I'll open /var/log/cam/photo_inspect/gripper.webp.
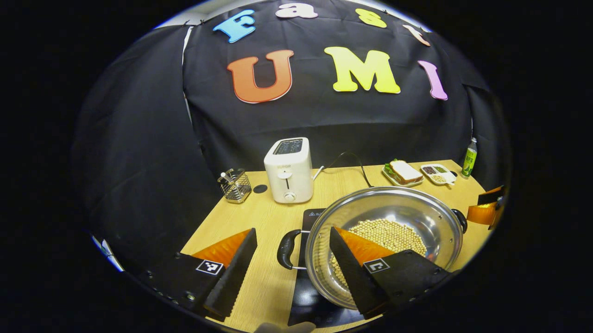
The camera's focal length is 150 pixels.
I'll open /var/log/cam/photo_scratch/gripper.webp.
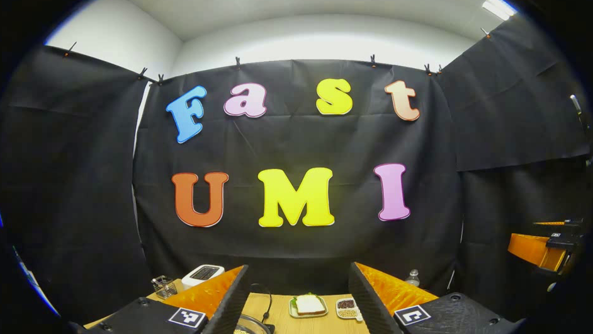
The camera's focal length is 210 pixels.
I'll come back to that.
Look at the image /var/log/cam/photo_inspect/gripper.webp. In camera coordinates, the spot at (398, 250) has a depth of 0.17 m.
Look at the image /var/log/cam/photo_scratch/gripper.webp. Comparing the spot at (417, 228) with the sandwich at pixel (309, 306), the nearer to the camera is the sandwich at pixel (309, 306).
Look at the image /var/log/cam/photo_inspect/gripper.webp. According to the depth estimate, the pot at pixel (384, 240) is 0.20 m from the camera.
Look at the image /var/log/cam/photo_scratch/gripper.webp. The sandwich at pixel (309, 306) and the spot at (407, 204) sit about 0.67 m from each other.
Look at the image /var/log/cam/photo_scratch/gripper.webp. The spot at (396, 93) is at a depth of 0.98 m.
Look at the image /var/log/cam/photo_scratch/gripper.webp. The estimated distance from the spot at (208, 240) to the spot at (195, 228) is 0.09 m.
